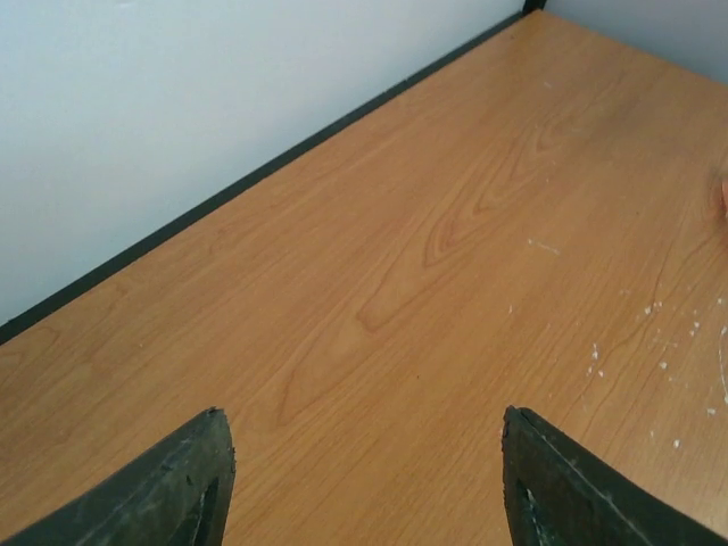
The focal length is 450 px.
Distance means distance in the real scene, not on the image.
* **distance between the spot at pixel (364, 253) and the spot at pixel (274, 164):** 17 cm.
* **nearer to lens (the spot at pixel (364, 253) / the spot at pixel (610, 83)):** The spot at pixel (364, 253).
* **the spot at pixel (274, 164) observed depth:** 52 cm.
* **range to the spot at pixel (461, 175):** 51 cm.
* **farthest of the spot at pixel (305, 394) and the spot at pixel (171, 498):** The spot at pixel (305, 394).
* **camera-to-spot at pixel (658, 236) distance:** 47 cm.
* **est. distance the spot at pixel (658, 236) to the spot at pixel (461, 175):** 22 cm.
